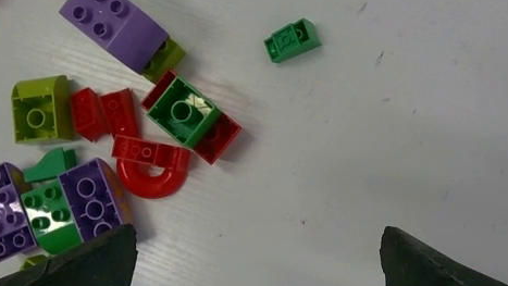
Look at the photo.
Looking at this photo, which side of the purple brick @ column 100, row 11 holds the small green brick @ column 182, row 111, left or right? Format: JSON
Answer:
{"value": "right"}
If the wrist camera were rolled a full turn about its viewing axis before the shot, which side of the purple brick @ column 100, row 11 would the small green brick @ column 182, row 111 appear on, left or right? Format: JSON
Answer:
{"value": "right"}
